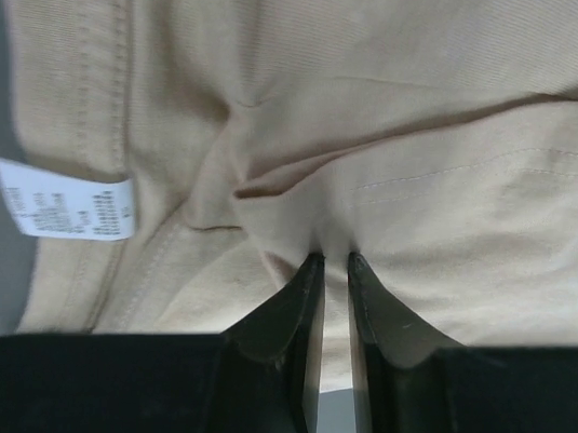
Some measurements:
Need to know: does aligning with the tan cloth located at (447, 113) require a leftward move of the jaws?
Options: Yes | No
No
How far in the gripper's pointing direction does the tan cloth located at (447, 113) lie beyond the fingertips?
0.6 inches
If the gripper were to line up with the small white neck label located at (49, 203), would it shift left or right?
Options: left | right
left
